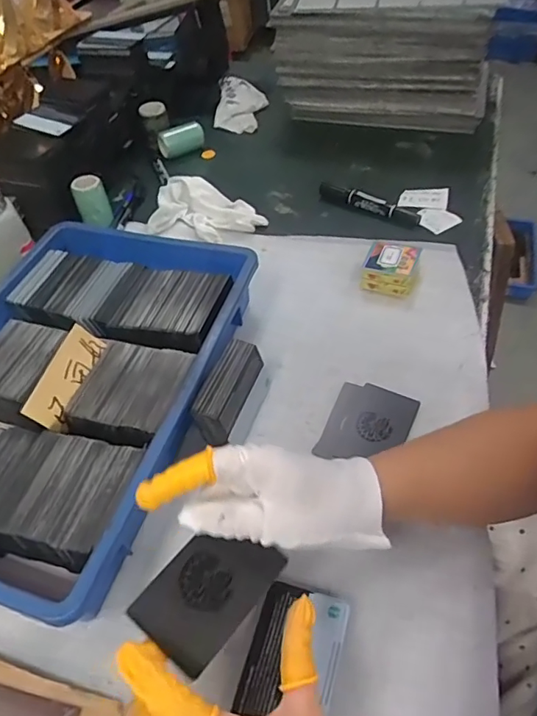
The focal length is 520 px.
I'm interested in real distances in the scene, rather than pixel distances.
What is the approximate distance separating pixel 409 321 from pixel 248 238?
0.753ft

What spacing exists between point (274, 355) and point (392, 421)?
0.432 ft

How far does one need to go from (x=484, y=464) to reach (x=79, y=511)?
0.288 meters

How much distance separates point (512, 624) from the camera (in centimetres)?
47.6

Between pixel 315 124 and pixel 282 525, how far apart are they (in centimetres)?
71.7

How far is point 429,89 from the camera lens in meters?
0.732

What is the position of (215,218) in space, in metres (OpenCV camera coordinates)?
(-0.067, -0.178, 0.661)

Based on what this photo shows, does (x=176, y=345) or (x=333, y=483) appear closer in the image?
(x=333, y=483)

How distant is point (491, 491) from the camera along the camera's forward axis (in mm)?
365

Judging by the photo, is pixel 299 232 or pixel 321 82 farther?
pixel 321 82

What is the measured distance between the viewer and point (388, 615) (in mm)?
355

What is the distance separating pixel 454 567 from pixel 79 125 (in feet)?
2.162

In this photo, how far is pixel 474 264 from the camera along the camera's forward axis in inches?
23.01

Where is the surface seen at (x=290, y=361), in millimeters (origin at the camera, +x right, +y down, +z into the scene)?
(22, 3, 509)

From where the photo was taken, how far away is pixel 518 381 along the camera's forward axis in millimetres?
1345

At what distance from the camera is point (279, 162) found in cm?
76.0

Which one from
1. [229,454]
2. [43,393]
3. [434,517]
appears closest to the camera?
[229,454]

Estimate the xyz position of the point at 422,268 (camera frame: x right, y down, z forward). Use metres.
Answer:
(0.172, -0.100, 0.578)

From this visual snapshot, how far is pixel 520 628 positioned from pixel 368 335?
305 millimetres

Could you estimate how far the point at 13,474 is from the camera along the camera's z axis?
0.389 m

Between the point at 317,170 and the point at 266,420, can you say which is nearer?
the point at 266,420

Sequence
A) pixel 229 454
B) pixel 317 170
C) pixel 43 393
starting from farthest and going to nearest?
pixel 317 170
pixel 43 393
pixel 229 454

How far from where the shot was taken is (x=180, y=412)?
0.401 metres
